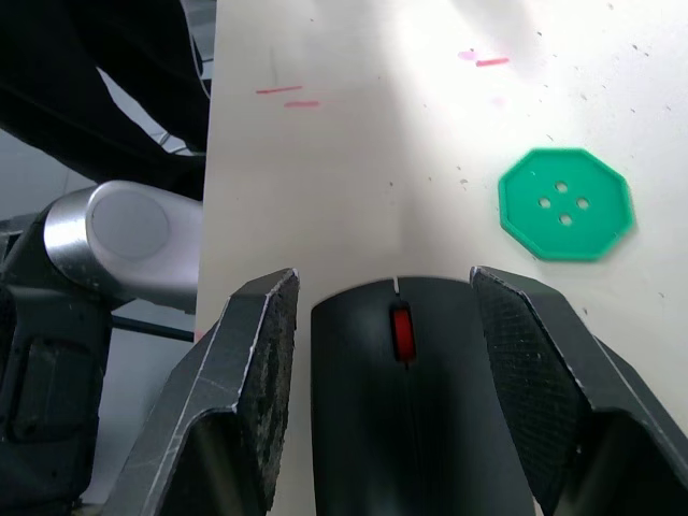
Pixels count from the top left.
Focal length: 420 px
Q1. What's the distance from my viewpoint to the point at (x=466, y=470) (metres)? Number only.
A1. 0.101

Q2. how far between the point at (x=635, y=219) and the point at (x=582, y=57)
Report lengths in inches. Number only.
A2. 3.0

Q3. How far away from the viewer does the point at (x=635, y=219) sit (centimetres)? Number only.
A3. 14.1

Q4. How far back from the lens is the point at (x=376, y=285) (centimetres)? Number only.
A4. 12.1

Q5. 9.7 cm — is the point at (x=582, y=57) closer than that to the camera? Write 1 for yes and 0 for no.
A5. 0

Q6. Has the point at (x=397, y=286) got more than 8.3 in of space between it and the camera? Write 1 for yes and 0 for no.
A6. 0

